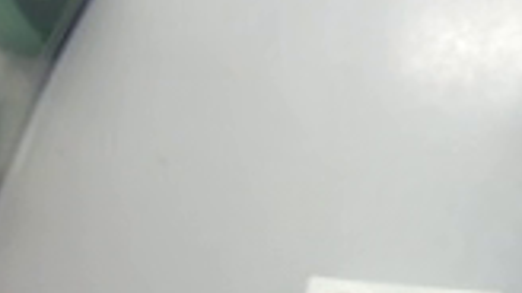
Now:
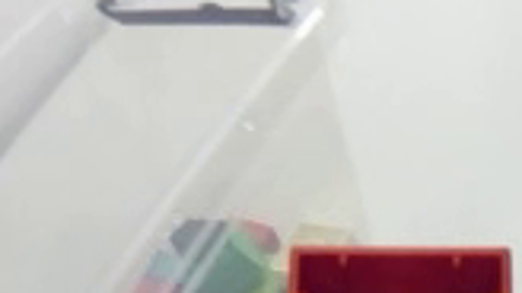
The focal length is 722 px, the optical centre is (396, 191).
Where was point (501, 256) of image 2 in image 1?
moved
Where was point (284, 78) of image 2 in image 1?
out of view
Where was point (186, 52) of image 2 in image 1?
out of view
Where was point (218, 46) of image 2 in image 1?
out of view
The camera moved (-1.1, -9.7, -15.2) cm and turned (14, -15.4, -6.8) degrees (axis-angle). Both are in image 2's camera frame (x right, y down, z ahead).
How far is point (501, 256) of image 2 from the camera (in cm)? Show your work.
In image 1: it moved, so can't triangulate
Depth by eye: about 10.2 cm
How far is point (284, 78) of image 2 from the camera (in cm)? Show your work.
In image 1: out of view, so can't triangulate
Depth by eye: about 22.4 cm
